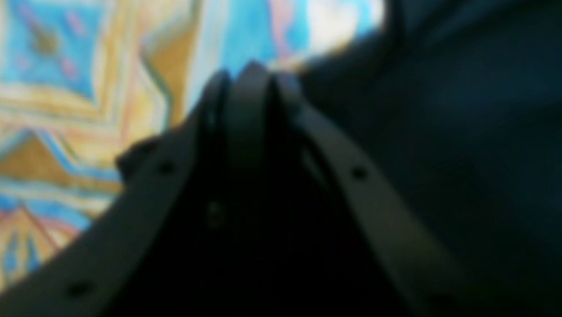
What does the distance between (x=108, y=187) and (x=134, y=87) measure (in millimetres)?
29

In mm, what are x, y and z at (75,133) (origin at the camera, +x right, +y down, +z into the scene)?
(-57, -7, 121)

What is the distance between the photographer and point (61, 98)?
0.390ft

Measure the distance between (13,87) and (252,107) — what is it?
0.235 feet

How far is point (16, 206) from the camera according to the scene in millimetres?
126

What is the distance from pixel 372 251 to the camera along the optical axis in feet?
0.216

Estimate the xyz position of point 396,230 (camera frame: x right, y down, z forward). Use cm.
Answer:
(1.7, 1.1, 7.0)

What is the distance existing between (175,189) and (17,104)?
2.82 inches

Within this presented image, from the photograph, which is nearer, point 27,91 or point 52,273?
point 52,273

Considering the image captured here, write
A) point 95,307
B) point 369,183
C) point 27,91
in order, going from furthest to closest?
1. point 27,91
2. point 369,183
3. point 95,307

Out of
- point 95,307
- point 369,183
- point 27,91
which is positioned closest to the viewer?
point 95,307

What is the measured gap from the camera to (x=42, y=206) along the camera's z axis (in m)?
0.126

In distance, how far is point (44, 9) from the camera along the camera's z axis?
0.113 meters

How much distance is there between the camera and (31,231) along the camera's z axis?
127mm

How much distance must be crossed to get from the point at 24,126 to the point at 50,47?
2.3 centimetres

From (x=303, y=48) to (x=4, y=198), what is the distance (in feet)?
0.312

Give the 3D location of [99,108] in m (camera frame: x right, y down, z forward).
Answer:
(-0.050, -0.014, 0.120)

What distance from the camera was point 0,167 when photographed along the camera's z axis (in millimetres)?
123

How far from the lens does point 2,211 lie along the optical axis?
4.96 inches

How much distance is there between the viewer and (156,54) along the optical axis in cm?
11.7

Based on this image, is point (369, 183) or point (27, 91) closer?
point (369, 183)

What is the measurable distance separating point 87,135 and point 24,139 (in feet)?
0.059
